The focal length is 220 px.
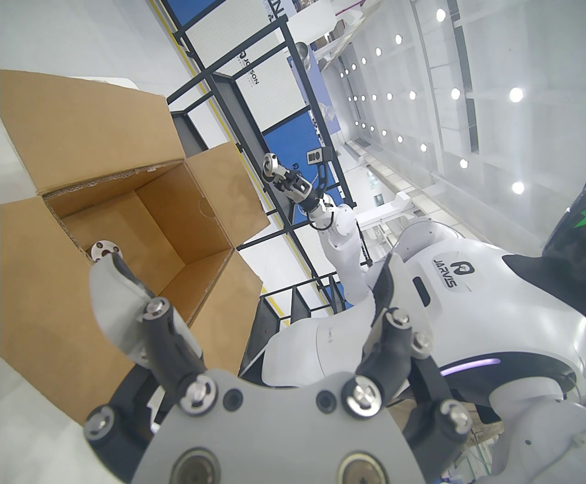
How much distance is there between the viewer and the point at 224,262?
19.02 inches

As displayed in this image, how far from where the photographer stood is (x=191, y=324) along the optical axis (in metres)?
0.328

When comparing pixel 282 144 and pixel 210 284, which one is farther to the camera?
pixel 282 144

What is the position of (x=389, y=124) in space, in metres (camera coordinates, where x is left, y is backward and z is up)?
(-3.067, -5.984, 3.387)

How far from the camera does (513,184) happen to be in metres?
3.714

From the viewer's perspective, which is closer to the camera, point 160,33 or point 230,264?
point 230,264

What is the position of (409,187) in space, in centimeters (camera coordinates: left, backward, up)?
(-353.3, -584.7, 159.4)

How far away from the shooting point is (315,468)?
0.045 meters

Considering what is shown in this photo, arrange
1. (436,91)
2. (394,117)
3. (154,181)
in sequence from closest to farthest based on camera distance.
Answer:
(154,181) < (436,91) < (394,117)

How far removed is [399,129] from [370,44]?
2161mm

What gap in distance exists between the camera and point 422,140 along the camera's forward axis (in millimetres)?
5190

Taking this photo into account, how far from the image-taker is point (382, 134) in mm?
6303

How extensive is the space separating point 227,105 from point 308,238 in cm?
291.7

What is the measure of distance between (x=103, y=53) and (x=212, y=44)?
5.112 ft

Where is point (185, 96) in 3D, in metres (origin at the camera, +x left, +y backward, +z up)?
(0.944, -2.121, 1.491)

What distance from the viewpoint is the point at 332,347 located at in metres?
0.498

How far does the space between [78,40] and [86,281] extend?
1.903 metres

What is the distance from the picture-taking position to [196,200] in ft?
1.615

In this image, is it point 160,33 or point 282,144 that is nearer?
point 160,33

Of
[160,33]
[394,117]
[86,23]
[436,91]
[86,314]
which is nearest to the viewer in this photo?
[86,314]

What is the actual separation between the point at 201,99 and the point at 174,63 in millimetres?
1587

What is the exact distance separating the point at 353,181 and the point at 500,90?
11.442ft

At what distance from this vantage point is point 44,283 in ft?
0.559
